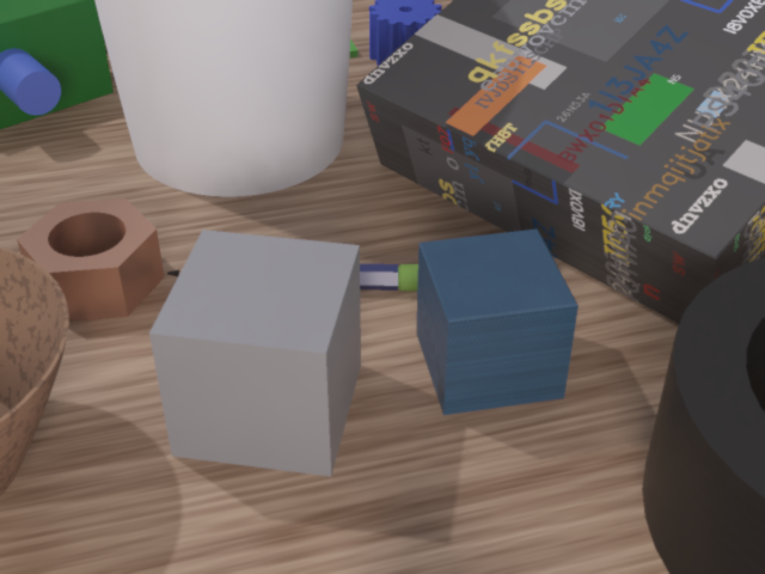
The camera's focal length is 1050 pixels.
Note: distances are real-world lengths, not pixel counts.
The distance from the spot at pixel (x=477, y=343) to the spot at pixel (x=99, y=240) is 14.3 cm.
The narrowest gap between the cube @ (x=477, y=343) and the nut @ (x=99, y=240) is 8.9 cm.
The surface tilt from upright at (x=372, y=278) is 32 deg.
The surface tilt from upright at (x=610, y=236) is 18 deg.
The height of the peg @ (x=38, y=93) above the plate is 2.5 cm.
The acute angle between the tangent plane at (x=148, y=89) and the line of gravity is 4 deg.
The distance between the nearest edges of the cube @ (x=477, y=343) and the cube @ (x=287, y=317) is 1.9 cm.
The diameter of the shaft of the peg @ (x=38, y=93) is 1.8 cm.
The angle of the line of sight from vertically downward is 51 deg.
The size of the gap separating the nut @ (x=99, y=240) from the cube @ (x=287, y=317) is 3.4 cm.
